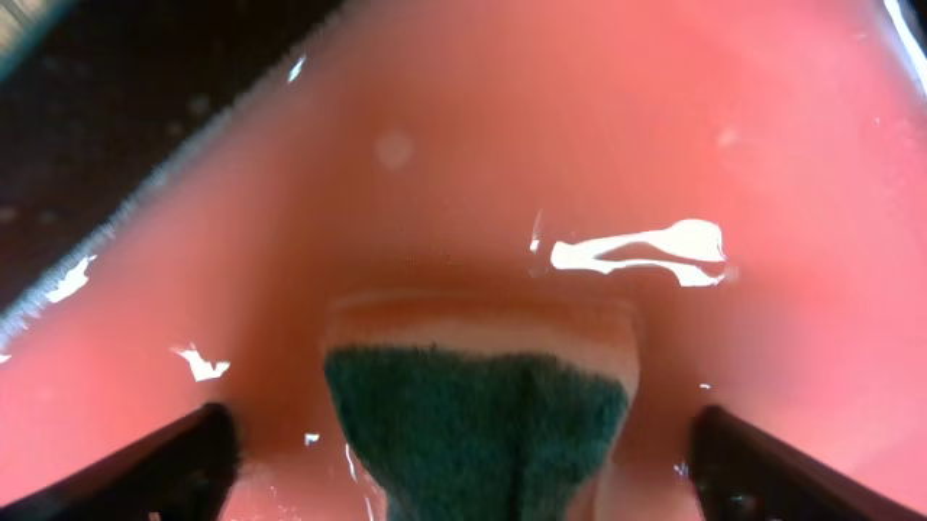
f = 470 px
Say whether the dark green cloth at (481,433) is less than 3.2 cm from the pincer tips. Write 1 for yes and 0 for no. 1
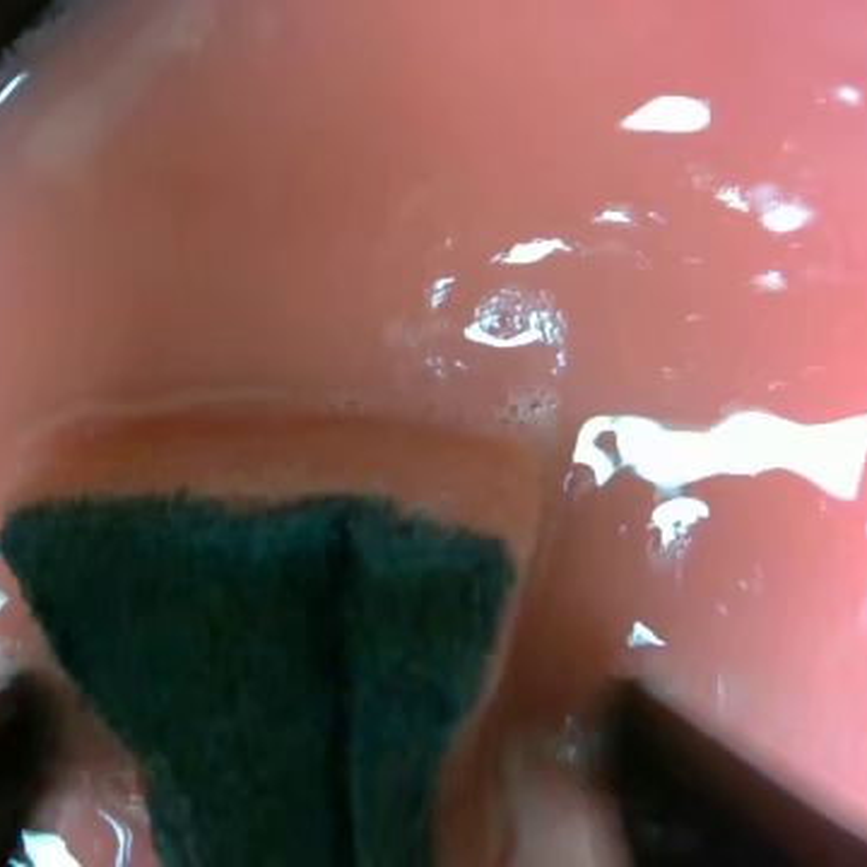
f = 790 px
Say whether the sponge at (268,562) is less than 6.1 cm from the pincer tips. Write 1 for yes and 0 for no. 1
